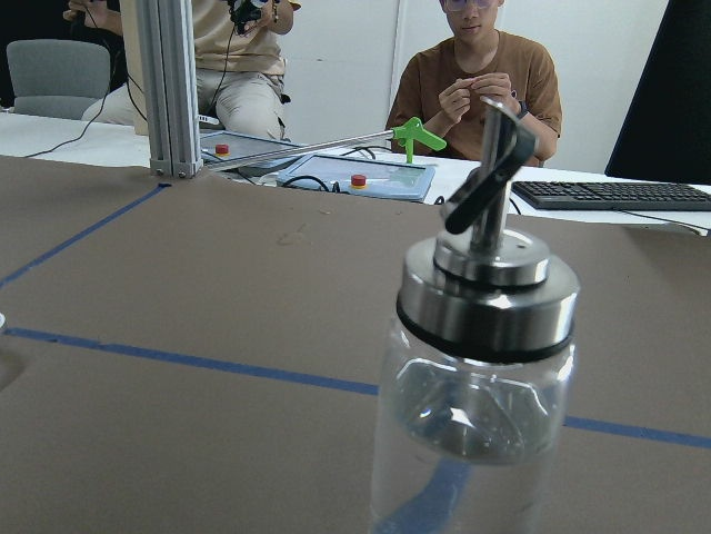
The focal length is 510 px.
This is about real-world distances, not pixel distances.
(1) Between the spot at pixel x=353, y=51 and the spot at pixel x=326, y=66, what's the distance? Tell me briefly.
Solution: Roughly 149 millimetres in a straight line.
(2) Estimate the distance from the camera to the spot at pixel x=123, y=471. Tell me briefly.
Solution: Depth: 278 millimetres.
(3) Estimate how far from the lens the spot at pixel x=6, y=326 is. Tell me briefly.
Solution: 388 millimetres, roughly.
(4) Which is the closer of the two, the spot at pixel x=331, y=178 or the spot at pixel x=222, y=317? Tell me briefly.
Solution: The spot at pixel x=222, y=317.
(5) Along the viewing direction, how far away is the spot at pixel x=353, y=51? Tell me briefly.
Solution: 2411 millimetres.
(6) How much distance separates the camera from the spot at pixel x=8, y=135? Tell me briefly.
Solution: 1287 millimetres, roughly.
